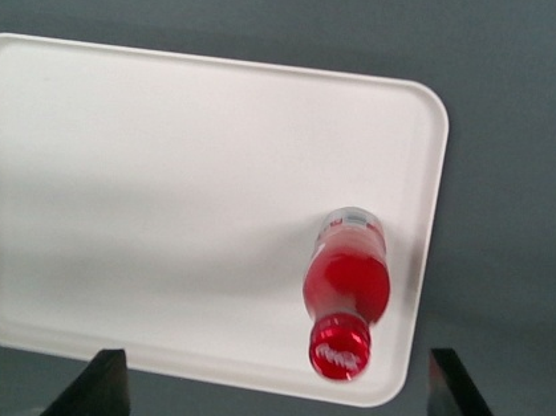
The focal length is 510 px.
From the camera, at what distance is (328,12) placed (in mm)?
369

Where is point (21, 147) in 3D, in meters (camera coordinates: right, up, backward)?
(-0.207, 0.049, -0.421)

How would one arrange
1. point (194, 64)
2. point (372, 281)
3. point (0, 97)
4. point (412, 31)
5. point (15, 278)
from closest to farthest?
point (372, 281) → point (412, 31) → point (194, 64) → point (0, 97) → point (15, 278)

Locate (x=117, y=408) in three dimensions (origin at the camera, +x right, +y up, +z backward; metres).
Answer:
(-0.043, -0.054, -0.141)

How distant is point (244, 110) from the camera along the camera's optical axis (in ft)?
1.28

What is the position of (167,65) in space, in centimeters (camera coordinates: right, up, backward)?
(-8.4, 11.0, -39.1)

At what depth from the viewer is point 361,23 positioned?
14.48 inches

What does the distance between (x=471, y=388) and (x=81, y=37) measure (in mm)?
386

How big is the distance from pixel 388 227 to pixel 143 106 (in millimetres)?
212

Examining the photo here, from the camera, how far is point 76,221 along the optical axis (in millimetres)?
429

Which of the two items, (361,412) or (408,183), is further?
(361,412)

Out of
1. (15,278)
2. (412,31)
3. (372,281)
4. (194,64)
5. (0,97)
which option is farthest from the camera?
(15,278)

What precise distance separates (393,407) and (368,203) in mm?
178

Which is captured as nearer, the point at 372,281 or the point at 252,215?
the point at 372,281

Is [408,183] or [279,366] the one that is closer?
[408,183]

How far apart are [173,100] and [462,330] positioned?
29.4 cm

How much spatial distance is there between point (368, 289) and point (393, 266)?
5.49 inches

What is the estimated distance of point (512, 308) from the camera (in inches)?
15.76

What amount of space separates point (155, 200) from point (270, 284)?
0.11 metres

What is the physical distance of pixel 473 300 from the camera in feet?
1.32

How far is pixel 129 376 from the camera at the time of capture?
1.501 feet

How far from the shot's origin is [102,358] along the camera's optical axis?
0.14 m

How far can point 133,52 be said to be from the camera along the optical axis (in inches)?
15.44
